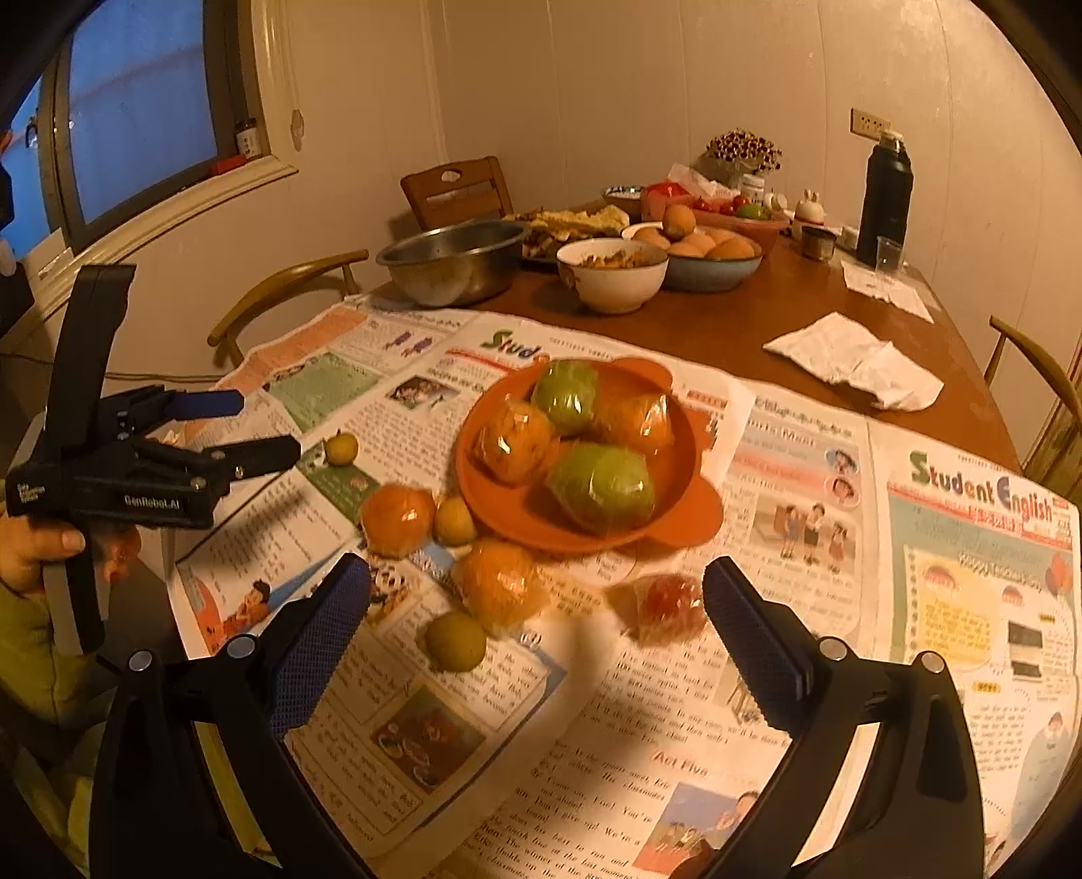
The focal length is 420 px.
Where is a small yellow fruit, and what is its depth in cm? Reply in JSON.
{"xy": [456, 529], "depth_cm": 19.8}
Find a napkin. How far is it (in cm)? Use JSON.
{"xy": [836, 349], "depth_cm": 32.5}
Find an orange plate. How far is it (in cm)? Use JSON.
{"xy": [524, 514], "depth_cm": 22.0}
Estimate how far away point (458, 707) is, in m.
0.146
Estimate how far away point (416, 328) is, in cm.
41.7
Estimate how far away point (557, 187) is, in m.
1.145
